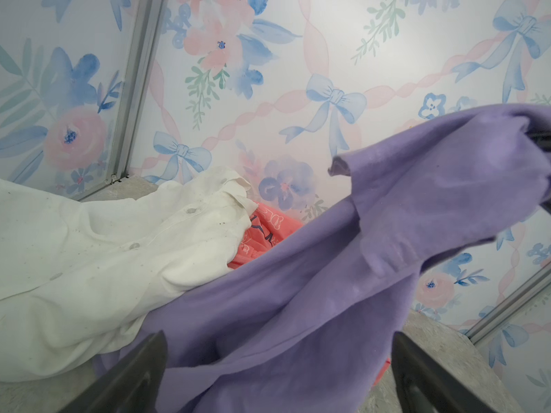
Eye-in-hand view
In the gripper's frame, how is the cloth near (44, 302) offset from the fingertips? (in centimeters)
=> 21.8 centimetres to the left, 8.2 centimetres down, 10.0 centimetres forward
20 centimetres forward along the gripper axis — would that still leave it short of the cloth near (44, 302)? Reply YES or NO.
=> NO
